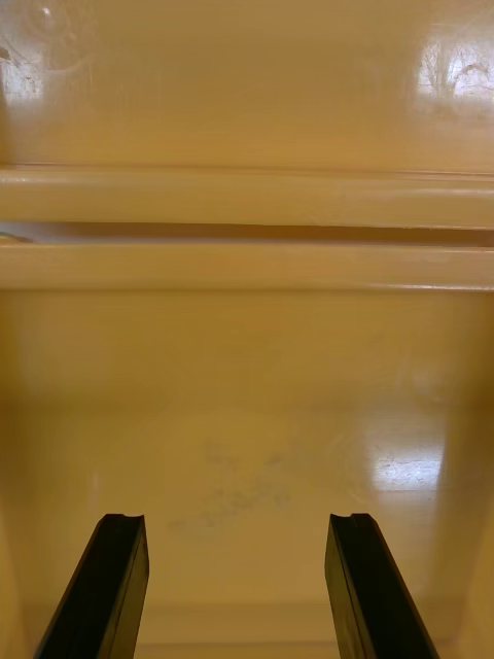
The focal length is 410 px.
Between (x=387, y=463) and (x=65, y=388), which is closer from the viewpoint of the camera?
(x=65, y=388)

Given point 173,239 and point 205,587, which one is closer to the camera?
point 173,239

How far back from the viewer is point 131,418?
0.723ft

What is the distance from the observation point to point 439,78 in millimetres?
173

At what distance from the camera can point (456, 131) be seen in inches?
7.09

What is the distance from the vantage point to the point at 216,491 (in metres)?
0.238

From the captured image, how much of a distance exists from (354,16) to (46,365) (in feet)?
0.693

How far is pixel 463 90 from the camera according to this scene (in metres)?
0.175

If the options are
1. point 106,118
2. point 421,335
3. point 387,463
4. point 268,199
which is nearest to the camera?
point 268,199

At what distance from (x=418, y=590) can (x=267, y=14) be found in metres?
0.341

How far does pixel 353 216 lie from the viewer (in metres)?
0.127

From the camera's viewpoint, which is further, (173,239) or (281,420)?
(281,420)

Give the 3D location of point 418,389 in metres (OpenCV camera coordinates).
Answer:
(0.099, 0.033, 0.221)

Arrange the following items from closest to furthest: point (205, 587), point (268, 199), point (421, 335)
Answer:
point (268, 199), point (421, 335), point (205, 587)

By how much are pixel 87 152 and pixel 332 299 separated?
0.432 feet

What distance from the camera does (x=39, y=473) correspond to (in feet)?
0.754

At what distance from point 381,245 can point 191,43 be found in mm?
116

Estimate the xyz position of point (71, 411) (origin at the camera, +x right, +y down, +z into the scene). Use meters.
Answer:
(-0.090, 0.044, 0.218)

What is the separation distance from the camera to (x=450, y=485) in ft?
0.799

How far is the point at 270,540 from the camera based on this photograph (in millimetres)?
252

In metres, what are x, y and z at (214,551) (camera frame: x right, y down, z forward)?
(-0.015, 0.139, 0.253)

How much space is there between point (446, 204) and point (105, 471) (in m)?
0.213
